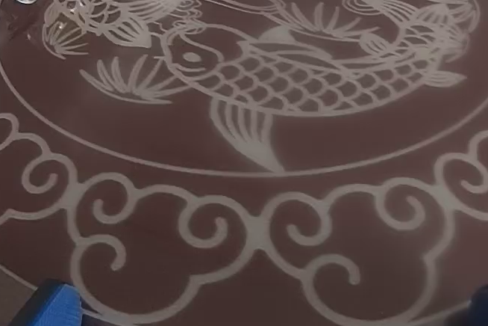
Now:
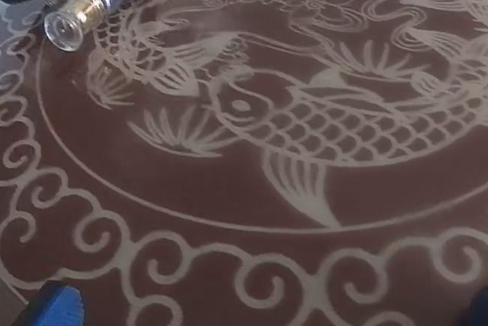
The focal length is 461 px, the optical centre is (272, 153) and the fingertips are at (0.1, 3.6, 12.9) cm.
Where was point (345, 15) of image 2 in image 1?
out of view
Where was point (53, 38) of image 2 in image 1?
out of view
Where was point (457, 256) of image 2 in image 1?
[400, 204]
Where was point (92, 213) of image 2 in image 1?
[41, 156]
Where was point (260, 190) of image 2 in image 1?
[207, 135]
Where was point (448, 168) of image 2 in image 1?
[393, 122]
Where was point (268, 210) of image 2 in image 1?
[213, 154]
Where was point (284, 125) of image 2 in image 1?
[233, 76]
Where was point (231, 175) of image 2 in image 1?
[179, 120]
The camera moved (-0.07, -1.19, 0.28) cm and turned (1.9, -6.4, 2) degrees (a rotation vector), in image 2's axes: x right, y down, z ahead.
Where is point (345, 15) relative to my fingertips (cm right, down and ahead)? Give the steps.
In image 1: out of view, so can't triangulate
Depth ≈ 19.5 cm
Right of the camera ≈ 3.2 cm
Down from the camera ≈ -6.1 cm
Offset = (right, down, depth) − fingertips = (3.2, -6.1, 19.5) − (0.1, 3.6, 12.9) = (3.1, -9.7, 6.6) cm
Is that point where the fingertips would close? no
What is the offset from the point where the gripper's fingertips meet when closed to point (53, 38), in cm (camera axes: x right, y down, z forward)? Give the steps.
In image 1: out of view, so can't triangulate
Depth ≈ 18.8 cm
Right of the camera ≈ -10.0 cm
Down from the camera ≈ -5.2 cm
Offset = (right, down, depth) − fingertips = (-10.0, -5.2, 18.8) − (0.1, 3.6, 12.9) = (-10.1, -8.8, 5.9) cm
Is that point where the fingertips would close? no
